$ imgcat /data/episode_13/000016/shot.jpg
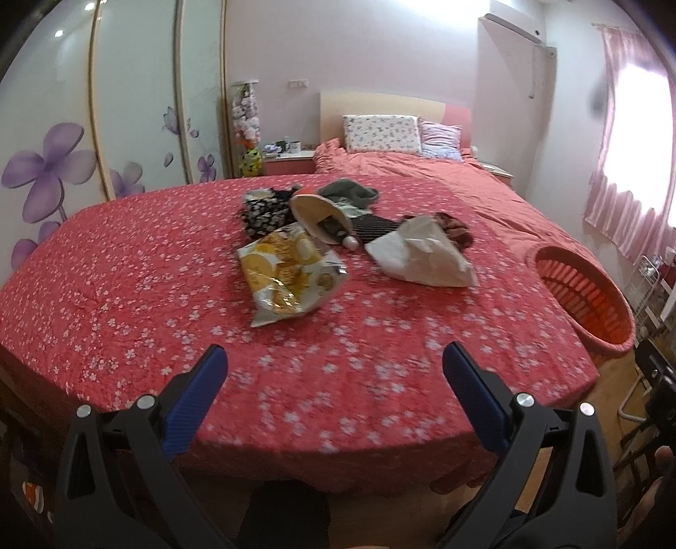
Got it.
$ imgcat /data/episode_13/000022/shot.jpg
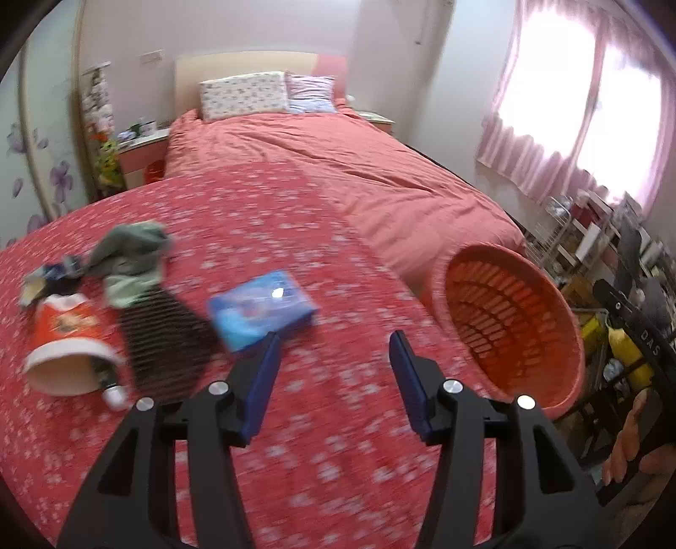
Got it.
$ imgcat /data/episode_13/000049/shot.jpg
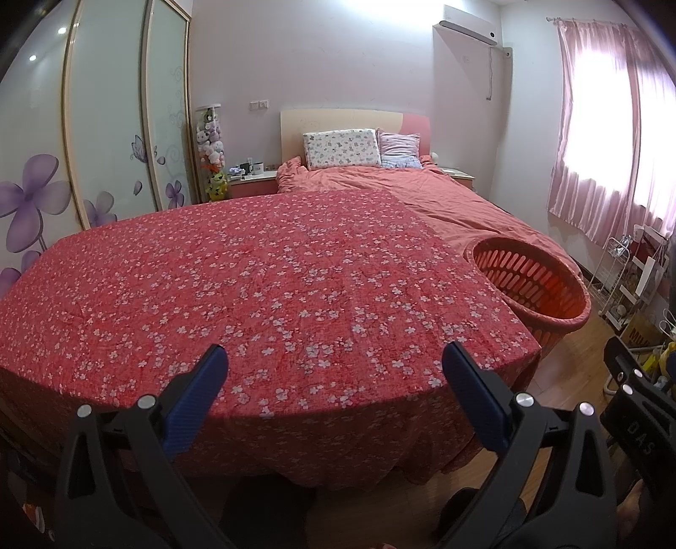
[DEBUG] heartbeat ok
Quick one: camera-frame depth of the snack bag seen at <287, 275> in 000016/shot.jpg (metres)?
0.25 metres

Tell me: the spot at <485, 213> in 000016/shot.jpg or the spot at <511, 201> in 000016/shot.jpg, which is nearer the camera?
the spot at <485, 213> in 000016/shot.jpg

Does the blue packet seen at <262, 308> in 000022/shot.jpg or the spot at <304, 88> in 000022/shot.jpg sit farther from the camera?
the spot at <304, 88> in 000022/shot.jpg

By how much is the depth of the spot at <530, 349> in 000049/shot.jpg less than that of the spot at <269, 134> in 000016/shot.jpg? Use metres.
1.81 metres

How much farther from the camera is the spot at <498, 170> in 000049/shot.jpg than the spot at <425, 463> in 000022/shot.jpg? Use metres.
2.44 metres

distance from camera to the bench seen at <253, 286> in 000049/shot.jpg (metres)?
0.31 metres

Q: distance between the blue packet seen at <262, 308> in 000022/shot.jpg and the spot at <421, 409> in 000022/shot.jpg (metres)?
0.14 metres

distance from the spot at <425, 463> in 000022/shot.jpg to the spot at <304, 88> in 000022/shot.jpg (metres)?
2.25 metres

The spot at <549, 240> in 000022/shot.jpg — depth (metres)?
1.71 metres

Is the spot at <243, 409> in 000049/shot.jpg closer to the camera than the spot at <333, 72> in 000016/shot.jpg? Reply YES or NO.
YES

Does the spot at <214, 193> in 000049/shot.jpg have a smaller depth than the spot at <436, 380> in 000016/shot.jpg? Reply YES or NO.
NO

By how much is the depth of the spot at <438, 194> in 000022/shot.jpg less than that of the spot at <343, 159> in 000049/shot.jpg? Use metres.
1.01 metres

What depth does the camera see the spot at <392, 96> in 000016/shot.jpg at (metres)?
1.85 metres

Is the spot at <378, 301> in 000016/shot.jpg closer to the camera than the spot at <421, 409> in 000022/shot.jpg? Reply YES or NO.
NO

